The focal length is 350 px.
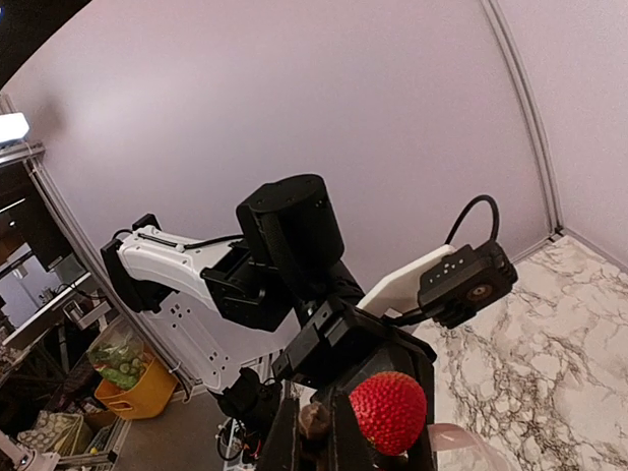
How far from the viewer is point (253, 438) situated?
57.8 centimetres

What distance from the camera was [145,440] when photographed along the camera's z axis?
2.326 ft

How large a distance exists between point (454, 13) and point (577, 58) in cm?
26.6

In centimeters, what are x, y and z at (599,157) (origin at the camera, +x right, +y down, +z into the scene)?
(52.4, -14.1, 48.5)

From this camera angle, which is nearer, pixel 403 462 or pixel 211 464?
pixel 403 462

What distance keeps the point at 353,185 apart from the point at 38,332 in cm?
90.6

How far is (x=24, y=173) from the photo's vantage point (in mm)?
610

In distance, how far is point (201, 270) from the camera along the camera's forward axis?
1.084 feet

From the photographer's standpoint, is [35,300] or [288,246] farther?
[35,300]

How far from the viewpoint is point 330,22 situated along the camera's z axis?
57.3cm

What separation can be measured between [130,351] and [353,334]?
86.0 cm

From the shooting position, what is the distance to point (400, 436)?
104mm

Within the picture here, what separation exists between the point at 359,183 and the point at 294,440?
2.106 feet

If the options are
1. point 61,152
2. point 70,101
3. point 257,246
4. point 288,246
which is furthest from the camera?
point 61,152

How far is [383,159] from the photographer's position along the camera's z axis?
2.207ft

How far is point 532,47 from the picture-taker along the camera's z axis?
523 mm

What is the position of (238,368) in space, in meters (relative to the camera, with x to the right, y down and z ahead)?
(-0.129, 0.230, 0.566)

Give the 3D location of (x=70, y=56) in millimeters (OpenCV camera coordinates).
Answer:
(-514, -381, 551)

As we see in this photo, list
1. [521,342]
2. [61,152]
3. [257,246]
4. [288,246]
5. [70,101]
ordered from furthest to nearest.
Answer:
1. [61,152]
2. [70,101]
3. [521,342]
4. [257,246]
5. [288,246]

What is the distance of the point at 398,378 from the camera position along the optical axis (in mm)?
114

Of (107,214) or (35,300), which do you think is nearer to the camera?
(107,214)

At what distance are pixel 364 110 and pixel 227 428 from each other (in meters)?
0.71

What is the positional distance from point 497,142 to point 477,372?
47.0cm
